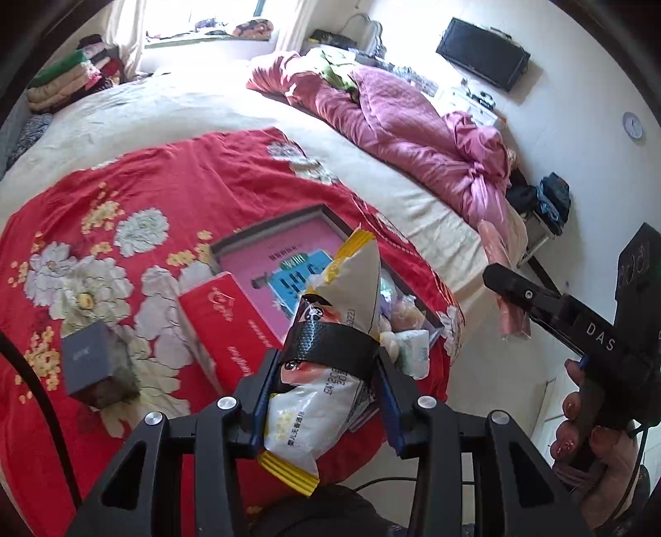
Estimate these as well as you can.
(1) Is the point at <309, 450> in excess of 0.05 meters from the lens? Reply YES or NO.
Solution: YES
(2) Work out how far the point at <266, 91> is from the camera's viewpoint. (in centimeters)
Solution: 82.4 centimeters
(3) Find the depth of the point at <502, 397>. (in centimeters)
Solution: 96.5 centimeters
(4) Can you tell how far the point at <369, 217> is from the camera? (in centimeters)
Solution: 48.8 centimeters
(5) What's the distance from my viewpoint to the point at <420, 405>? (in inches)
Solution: 2.9 inches
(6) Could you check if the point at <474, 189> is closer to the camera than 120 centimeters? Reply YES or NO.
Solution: YES
